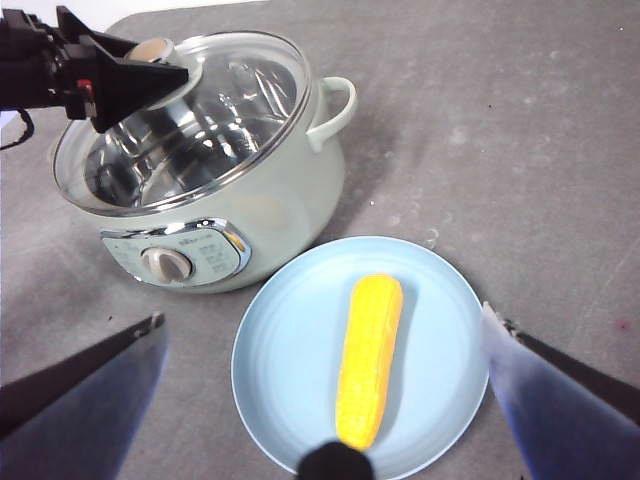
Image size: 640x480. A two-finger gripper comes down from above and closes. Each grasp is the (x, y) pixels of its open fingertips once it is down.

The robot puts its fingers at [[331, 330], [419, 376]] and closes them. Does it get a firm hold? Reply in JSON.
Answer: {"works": true}

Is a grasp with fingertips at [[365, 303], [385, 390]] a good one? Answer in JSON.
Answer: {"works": false, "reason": "too_narrow"}

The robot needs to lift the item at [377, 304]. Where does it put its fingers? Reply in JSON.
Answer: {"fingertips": [[337, 357], [408, 365]]}

